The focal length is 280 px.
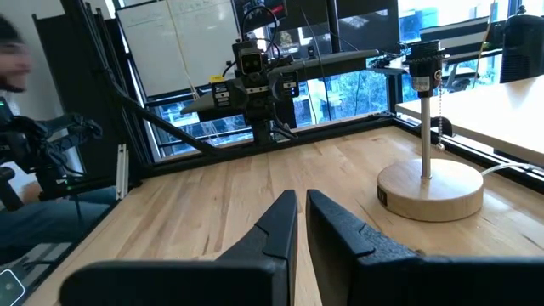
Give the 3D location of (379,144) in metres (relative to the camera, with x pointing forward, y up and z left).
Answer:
(0.668, 0.024, -0.249)

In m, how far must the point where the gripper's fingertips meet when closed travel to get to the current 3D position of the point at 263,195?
0.428

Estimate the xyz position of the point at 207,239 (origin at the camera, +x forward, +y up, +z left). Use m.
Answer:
(0.430, -0.133, 0.108)

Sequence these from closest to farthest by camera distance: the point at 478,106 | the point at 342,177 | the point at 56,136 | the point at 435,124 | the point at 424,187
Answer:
1. the point at 424,187
2. the point at 342,177
3. the point at 435,124
4. the point at 56,136
5. the point at 478,106

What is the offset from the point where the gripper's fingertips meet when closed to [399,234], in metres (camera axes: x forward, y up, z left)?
(0.245, -0.085, -0.148)

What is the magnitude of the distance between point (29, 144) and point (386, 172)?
0.851 meters

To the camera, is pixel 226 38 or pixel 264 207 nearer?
pixel 264 207

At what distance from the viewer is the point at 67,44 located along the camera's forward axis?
2.521 metres

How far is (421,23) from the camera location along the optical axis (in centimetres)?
309.2

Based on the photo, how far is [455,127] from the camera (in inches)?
28.17

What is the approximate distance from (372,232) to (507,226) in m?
0.371

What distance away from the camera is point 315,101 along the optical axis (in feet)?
9.786

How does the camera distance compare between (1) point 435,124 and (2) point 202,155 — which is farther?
(2) point 202,155

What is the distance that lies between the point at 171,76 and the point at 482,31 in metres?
2.970

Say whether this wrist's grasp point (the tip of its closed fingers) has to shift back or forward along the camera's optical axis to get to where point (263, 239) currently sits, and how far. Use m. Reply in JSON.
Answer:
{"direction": "back", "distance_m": 0.043}

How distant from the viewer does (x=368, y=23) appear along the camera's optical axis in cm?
324.2

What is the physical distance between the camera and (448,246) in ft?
1.050

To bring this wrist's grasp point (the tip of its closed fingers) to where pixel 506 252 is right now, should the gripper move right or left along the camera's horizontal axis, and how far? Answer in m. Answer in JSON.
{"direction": "right", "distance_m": 0.237}

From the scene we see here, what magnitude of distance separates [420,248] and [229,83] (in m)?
0.436

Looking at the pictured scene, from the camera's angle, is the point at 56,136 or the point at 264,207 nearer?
the point at 264,207

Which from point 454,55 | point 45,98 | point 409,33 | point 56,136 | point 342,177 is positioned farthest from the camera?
point 409,33

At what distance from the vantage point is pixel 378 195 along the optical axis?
0.429m

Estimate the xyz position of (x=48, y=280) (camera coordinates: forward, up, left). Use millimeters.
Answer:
(410, -191, 343)

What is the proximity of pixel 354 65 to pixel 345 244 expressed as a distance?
1.092 meters

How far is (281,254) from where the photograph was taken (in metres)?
0.059

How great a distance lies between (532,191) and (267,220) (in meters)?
0.473

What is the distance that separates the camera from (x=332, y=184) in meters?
0.517
